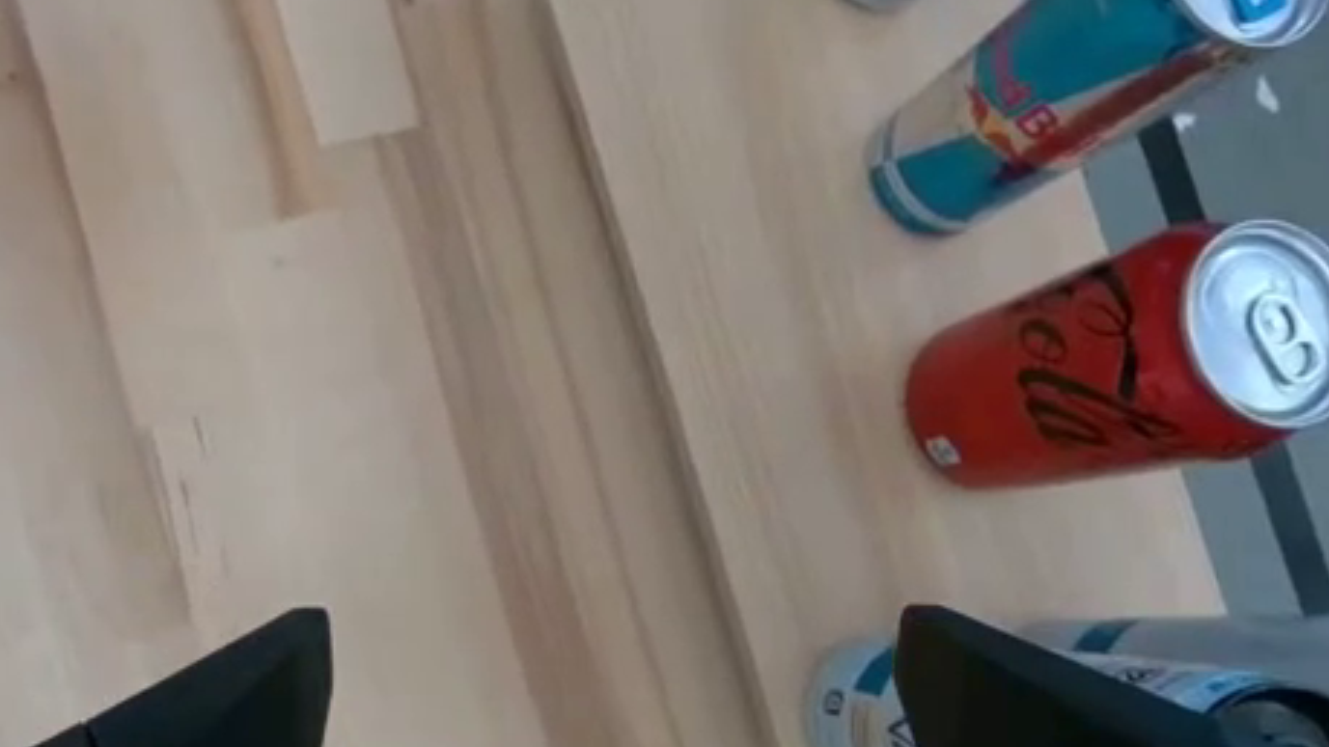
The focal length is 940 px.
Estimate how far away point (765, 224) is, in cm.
35.0
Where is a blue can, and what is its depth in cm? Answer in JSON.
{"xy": [1133, 30], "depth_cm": 24.1}
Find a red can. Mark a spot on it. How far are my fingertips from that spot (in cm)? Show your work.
Where the fingertips would meet: at (626, 641), depth ≈ 10.9 cm
Red can: at (1176, 354), depth ≈ 23.5 cm
Forward = object depth - fingertip depth = 23.5 - 10.9 = 12.6 cm
Right of the fingertips ≈ 15.2 cm
Down from the fingertips ≈ -5.0 cm
Straight-line distance = √(forward² + right² + down²) = √(12.6² + 15.2² + (-5.0)²) = 20.4 cm
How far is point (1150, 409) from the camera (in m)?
0.246
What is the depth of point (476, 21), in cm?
38.4
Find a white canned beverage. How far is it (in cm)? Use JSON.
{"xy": [864, 739], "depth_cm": 29.4}
